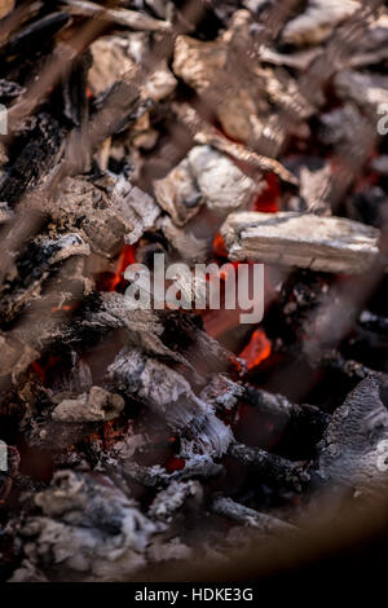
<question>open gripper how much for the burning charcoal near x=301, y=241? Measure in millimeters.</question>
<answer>25</answer>
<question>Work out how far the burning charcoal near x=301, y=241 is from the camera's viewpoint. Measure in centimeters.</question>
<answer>23.8</answer>
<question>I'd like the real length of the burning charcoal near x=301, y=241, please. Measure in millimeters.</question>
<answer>75</answer>
